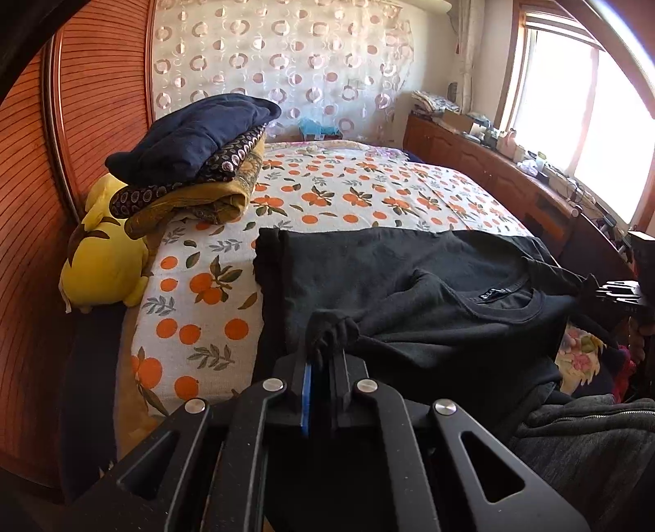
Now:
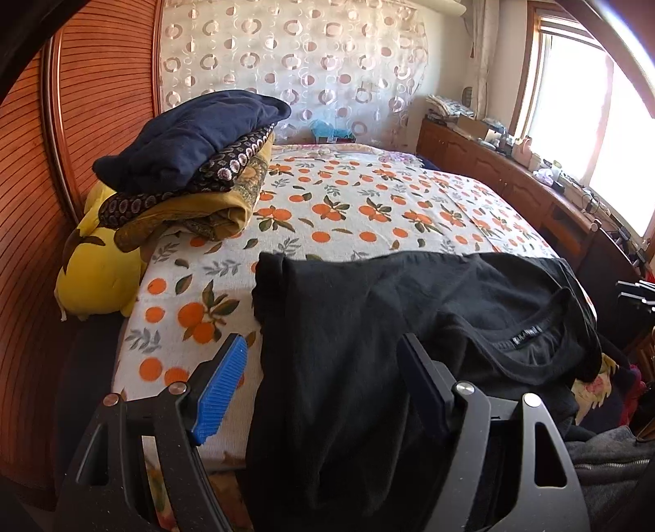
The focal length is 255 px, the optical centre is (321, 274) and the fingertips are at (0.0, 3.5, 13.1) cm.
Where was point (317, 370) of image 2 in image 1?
[308, 317]
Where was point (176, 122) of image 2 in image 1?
[183, 123]
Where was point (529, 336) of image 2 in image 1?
[498, 293]
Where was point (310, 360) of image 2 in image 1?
[302, 309]
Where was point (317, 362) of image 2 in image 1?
[308, 310]
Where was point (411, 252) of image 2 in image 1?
[387, 228]
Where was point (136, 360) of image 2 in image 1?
[153, 322]
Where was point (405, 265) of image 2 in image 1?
[380, 237]
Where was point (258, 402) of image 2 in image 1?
[260, 346]
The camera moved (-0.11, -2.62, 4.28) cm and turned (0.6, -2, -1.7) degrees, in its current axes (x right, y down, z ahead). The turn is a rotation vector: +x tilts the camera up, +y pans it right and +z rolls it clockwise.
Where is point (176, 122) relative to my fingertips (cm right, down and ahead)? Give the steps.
Match in image 1: (183, 123)
Lens distortion: large, but it mostly cancels out here
Without the rotation = (183, 123) rotated by (-0.6, 2, 1.7) degrees = (199, 125)
Parallax in x = 199 − 176 = 23 px
Pixels from centre = 199 − 321 = -122 px
Depth = (focal length × move right − pixels from centre × move ahead) ÷ parallax = (255 × (-0.11) − (-122) × 4.28) ÷ 23 = (-28.05 − (-522.16)) ÷ 23 = 494.11 ÷ 23 = 21.5 cm
Right of the camera ≈ -16.4 cm
Down from the camera ≈ -17.2 cm
From the fingertips = (right, down, depth) − fingertips = (-16.4, -17.2, 21.5) − (0.0, 3.5, 13.1) = (-16.4, -20.7, 8.4) cm
Would closing now pinch that exact spot? no
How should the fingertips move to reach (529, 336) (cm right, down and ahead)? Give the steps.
Match in image 1: (498, 293)
Lens distortion: too large to triangulate
Depth ≈ 18.2 cm
Right of the camera ≈ 20.5 cm
Down from the camera ≈ 6.1 cm
From the fingertips = (right, down, depth) − fingertips = (20.5, 6.1, 18.2) − (0.0, 3.5, 13.1) = (20.5, 2.6, 5.1) cm
Would closing now pinch that exact spot? no
